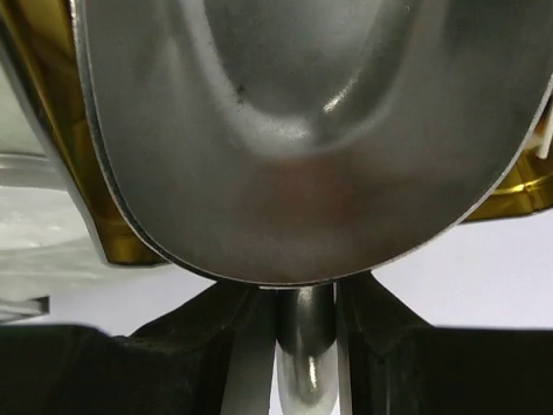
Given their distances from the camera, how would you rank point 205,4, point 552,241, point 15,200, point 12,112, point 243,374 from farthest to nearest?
point 552,241, point 15,200, point 12,112, point 205,4, point 243,374

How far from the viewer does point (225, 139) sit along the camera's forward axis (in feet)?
0.355

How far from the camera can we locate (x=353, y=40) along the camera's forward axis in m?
0.112

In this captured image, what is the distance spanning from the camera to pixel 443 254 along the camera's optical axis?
0.439 m

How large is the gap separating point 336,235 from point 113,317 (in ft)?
1.324

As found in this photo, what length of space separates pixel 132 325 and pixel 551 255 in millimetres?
412

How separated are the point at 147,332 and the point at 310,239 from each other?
0.045 m

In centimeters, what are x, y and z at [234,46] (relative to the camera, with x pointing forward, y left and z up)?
(10.2, 0.9, 3.6)

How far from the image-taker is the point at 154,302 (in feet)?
1.515

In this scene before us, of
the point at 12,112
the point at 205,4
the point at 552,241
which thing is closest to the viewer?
the point at 205,4

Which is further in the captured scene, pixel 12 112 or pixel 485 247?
pixel 485 247

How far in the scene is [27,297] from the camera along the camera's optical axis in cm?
42.1

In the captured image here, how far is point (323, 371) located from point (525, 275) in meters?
0.385

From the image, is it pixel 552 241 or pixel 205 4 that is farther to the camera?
pixel 552 241

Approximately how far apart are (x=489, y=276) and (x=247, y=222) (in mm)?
391

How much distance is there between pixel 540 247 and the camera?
1.411 feet

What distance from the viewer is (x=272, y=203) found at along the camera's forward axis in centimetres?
11.2

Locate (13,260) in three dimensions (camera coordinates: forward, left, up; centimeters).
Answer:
(30.4, 16.3, -3.2)

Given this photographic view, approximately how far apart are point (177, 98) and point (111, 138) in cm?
2.4

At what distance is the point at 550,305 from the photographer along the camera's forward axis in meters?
0.416

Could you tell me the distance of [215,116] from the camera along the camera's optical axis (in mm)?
105

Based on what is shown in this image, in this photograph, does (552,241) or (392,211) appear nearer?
(392,211)

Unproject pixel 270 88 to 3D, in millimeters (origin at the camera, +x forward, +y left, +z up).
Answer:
(113, 1, 29)
